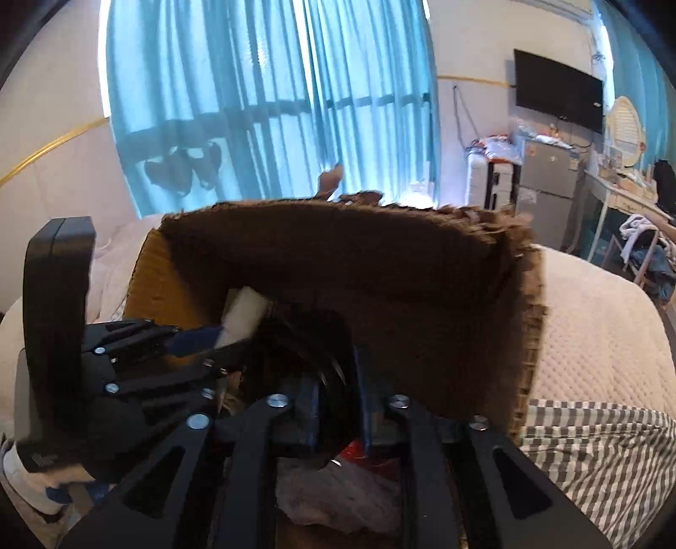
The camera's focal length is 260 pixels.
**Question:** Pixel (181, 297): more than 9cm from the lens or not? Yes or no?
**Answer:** Yes.

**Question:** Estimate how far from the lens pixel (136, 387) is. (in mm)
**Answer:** About 80mm.

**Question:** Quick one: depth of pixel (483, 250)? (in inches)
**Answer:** About 3.6in.

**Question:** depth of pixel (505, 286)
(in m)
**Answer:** About 0.091m.

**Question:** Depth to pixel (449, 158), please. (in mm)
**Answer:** About 1527mm.

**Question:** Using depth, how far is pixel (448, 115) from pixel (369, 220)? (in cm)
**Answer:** About 180.8cm.

